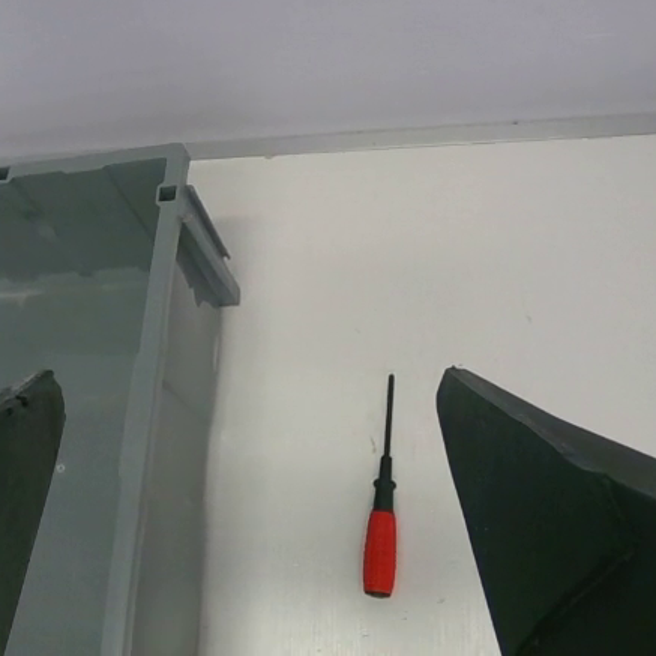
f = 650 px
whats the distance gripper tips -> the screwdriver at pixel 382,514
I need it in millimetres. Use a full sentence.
Measured at the fingertips, my distance to the screwdriver at pixel 382,514 is 352 millimetres.
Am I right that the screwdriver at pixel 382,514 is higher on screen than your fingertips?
No.
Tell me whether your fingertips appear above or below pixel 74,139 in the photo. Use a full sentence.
The fingertips appear below pixel 74,139 in the photo.
